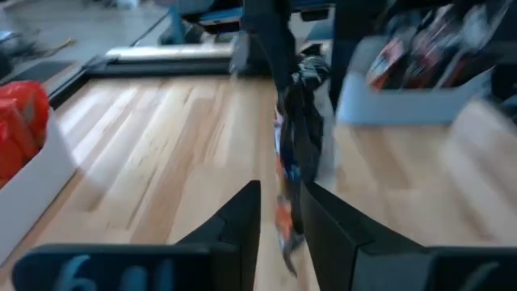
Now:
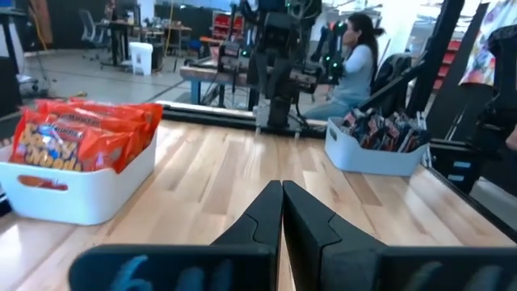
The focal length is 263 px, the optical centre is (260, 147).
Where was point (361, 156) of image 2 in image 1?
[376, 102]
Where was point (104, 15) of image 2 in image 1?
out of view
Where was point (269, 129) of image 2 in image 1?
[249, 71]
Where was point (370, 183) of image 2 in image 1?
[393, 145]
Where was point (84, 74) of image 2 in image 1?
[68, 18]
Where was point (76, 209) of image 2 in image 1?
out of view
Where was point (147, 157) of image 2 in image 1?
[48, 165]
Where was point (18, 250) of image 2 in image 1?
out of view
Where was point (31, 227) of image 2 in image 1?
out of view
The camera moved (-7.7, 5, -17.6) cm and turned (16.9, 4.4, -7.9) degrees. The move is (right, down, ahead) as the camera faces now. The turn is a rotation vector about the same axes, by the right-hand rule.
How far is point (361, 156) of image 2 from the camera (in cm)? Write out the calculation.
In image 1: (376, 102)
Lens distortion: small
Without the rotation = (376, 102) rotated by (-16.9, -4.4, 7.9) degrees = (352, 195)
Parallax in y = 195 - 156 = 39 px
Pixels from centre = 195 - 147 = 48 px
Depth = (focal length · move down - pixels from centre · move ahead) / parallax = (263 · 5 - 48 · (-17.6)) / 39 = (1315 - (-844.8)) / 39 = 2159.8 / 39 = 55.4 cm
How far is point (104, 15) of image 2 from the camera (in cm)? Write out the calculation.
In image 1: out of view, so can't triangulate
Depth by eye ≈ 506.9 cm
